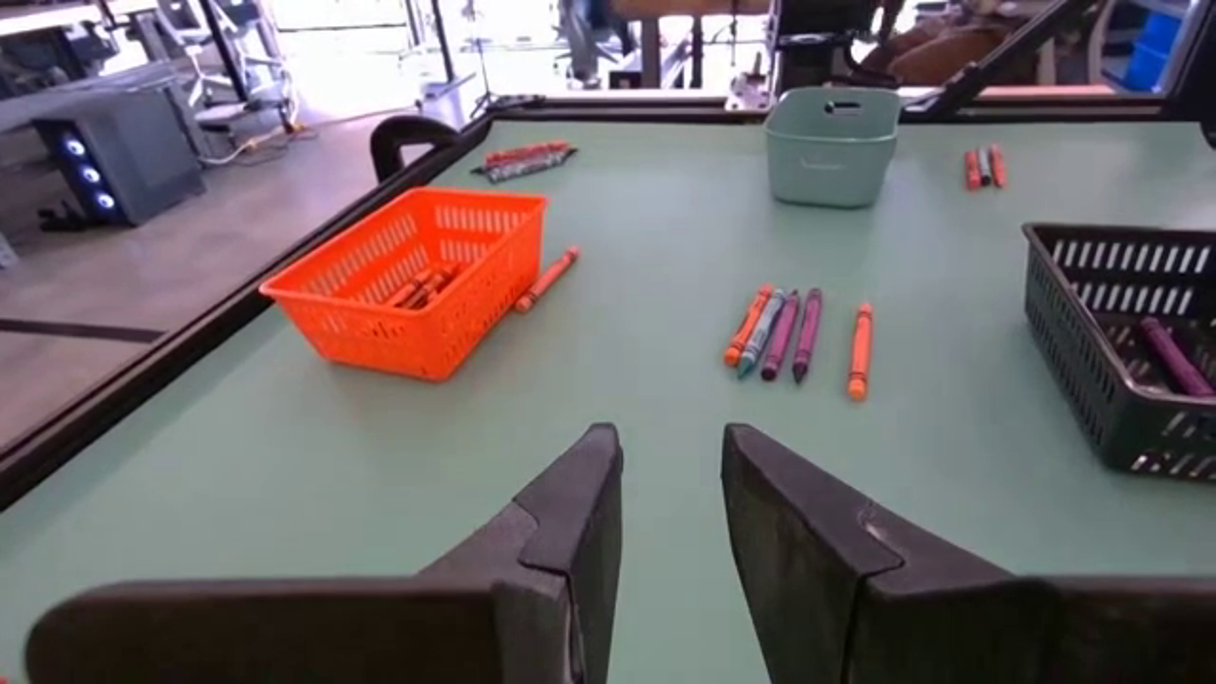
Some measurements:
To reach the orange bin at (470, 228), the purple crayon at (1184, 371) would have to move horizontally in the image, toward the left.
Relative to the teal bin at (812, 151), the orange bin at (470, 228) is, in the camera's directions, 25.6 cm left, 6.8 cm down and 3.9 cm back.
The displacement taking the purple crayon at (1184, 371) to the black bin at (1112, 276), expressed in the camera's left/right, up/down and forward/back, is 0.3 cm left, 5.5 cm up and 4.3 cm forward.
